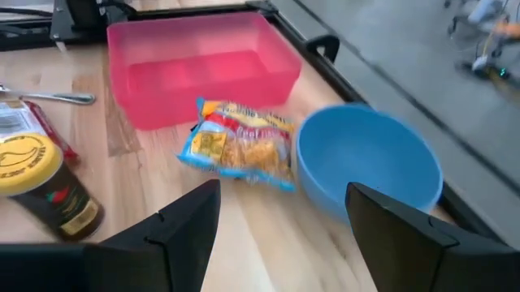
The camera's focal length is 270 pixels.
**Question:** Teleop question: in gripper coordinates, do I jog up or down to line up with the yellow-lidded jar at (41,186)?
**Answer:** down

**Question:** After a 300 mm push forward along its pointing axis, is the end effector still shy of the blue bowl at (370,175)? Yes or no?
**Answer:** no

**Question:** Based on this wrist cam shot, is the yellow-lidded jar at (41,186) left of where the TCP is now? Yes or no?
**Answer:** yes

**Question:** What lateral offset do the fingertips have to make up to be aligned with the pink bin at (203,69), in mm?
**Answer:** left: 112 mm

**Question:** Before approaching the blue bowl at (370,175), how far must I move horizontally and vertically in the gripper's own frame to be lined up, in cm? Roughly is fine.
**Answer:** right: 13 cm / down: 9 cm

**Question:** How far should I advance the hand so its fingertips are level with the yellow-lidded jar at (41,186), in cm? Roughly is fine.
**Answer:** ~7 cm

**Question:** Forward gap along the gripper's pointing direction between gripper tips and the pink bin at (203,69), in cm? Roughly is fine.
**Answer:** ~39 cm

